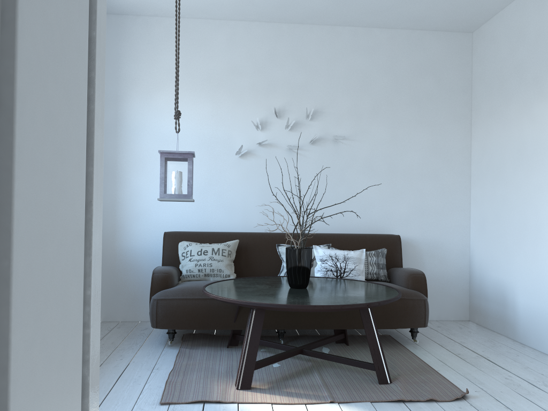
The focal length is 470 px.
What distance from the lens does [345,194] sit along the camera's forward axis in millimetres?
4519

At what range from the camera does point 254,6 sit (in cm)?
415

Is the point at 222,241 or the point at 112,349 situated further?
the point at 222,241

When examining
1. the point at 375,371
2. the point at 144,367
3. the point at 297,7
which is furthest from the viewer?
the point at 297,7

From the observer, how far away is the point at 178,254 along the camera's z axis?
4.11m

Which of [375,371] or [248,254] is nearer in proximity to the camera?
[375,371]

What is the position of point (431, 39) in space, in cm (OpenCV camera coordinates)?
(152, -170, 461)

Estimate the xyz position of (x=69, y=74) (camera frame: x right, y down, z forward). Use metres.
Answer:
(-0.25, -0.17, 0.57)

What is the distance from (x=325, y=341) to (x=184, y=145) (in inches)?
86.5

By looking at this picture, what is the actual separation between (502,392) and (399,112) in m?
2.74

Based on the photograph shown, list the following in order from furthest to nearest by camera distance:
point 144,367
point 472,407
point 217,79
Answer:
1. point 217,79
2. point 144,367
3. point 472,407

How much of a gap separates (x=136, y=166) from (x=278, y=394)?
260 cm

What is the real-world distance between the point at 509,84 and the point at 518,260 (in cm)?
148

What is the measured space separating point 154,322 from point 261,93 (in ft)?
7.54

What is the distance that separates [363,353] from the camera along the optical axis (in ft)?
11.2

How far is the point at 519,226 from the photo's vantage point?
151 inches

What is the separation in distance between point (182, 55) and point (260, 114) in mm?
896

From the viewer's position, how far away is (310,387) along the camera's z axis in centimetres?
271

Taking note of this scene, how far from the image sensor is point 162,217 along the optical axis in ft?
14.3

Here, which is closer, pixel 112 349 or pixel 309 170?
pixel 112 349

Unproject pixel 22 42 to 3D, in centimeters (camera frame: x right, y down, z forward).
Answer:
(-24, -16, 45)

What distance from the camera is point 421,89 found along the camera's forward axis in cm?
459

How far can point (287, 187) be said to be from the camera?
4471mm
